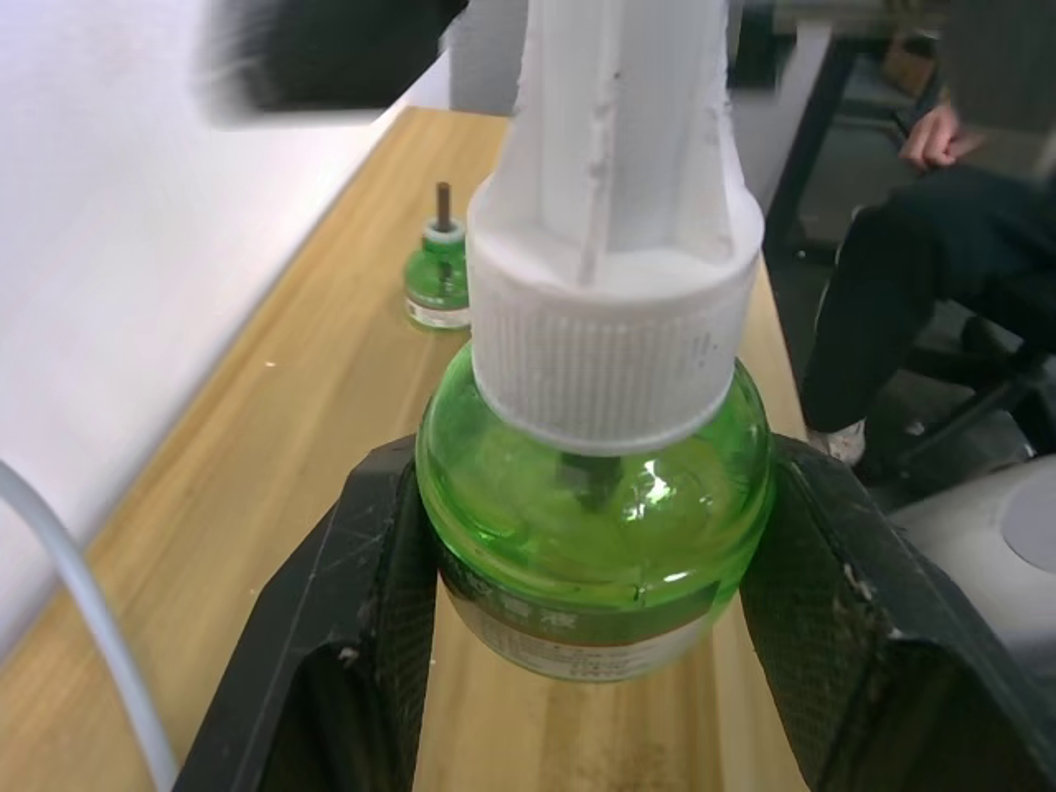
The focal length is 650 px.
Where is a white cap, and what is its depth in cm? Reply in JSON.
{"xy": [614, 240], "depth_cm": 5.4}
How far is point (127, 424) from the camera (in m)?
0.27
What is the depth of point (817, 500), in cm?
7.0
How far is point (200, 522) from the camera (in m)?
0.27
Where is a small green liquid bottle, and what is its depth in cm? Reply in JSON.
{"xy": [588, 568], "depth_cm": 6.6}
